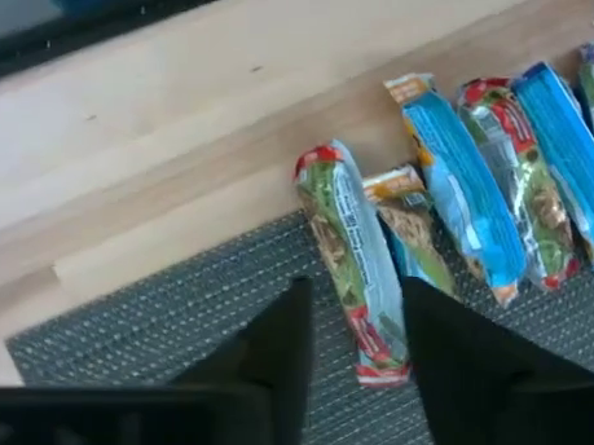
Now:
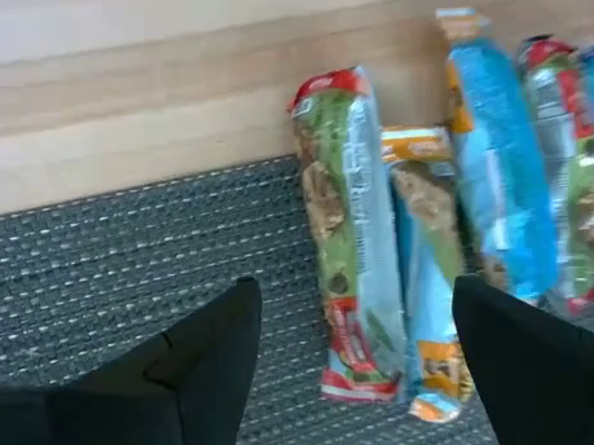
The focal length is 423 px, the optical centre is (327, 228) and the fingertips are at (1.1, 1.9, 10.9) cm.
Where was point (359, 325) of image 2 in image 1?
[372, 326]
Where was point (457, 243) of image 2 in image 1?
[435, 252]
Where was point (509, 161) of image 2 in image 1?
[465, 181]
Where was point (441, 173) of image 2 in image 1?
[414, 202]
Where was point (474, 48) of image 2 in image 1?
[417, 106]
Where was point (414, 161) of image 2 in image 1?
[391, 197]
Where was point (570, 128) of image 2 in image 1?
[511, 145]
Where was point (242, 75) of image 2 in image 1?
[255, 160]
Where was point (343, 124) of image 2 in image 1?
[331, 184]
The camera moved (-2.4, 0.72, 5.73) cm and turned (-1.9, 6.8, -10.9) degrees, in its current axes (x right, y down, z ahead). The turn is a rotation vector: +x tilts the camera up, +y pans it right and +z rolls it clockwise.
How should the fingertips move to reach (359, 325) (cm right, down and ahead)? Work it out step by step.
Same point in image 1: (372, 326)
Lens distortion: small
With the camera's turn undone = (372, 326) rotated by (1.9, -6.8, 10.9) degrees = (304, 313)
Shift in x = 304 - 359 = -55 px
Pixels from centre = 304 - 327 = -23 px
Depth = (focal length × move right - pixels from centre × move ahead) / shift = (423 × (-2.4) - (-23) × 5.73) / (-55) = (-1015.2 - (-131.79)) / (-55) = -883.41 / (-55) = 16.1 cm
Right of the camera = (x - centre x) × depth / focal length = (359 - 327) × 16.1 / 423 = 1.2 cm
Down from the camera = (y - centre y) × depth / focal length = (325 - 228) × 16.1 / 423 = 3.7 cm
From the fingertips = (right, down, depth) - fingertips = (1.2, 3.7, 16.1) - (1.1, 1.9, 10.9) = (0.1, 1.8, 5.2) cm
Between the fingers? no
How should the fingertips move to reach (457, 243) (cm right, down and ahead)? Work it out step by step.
Same point in image 1: (435, 252)
Lens distortion: small
With the camera's turn undone = (435, 252) rotated by (1.9, -6.8, 10.9) degrees = (378, 252)
Shift in x = 378 - 457 = -79 px
Pixels from centre = 378 - 327 = 51 px
Depth = (focal length × move right - pixels from centre × move ahead) / shift = (423 × (-2.4) - 51 × 5.73) / (-79) = (-1015.2 - 292.23) / (-79) = -1307.43 / (-79) = 16.5 cm
Right of the camera = (x - centre x) × depth / focal length = (457 - 327) × 16.5 / 423 = 5.1 cm
Down from the camera = (y - centre y) × depth / focal length = (243 - 228) × 16.5 / 423 = 0.6 cm
From the fingertips = (right, down, depth) - fingertips = (5.1, 0.6, 16.5) - (1.1, 1.9, 10.9) = (4.0, -1.3, 5.6) cm
Between the fingers? no
